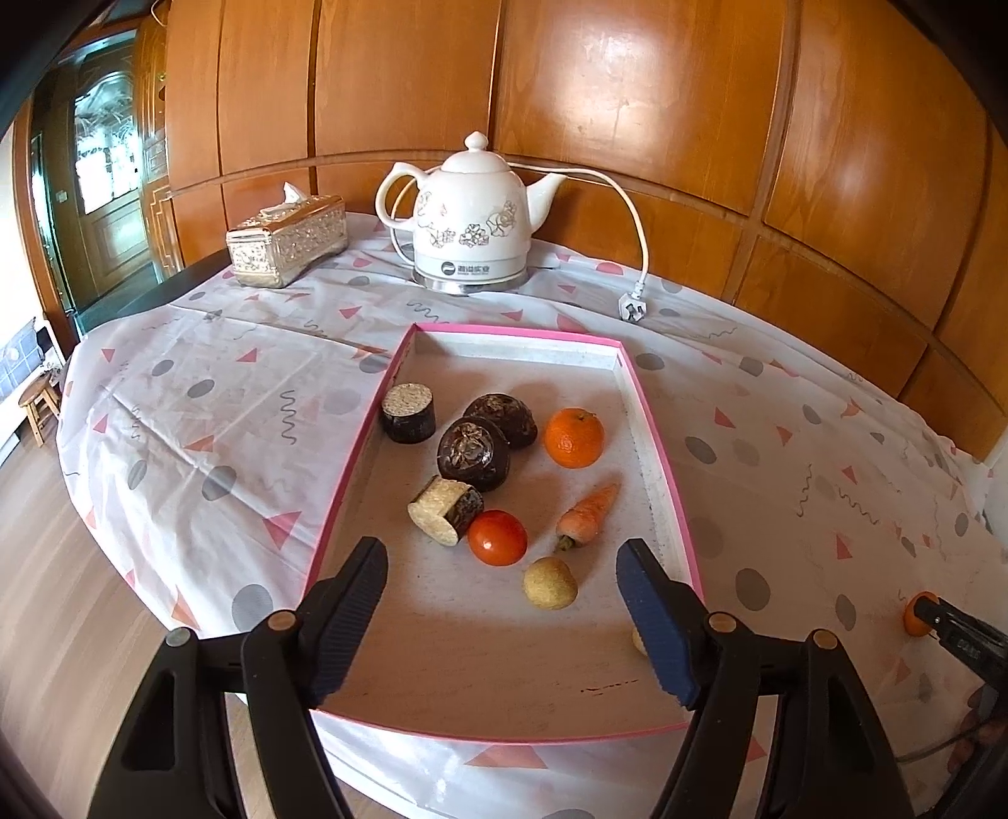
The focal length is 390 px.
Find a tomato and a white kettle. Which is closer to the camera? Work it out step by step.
Tomato: at (498, 538), depth: about 18.7 cm
White kettle: at (474, 220), depth: about 38.0 cm
Compare the depths: 18.7 < 38.0
Closer to the camera: tomato
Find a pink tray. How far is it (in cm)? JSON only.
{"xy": [457, 658], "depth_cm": 16.2}
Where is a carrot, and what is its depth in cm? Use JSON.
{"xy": [579, 524], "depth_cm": 20.0}
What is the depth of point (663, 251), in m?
0.462
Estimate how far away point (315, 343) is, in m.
0.350
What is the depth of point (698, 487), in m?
0.253
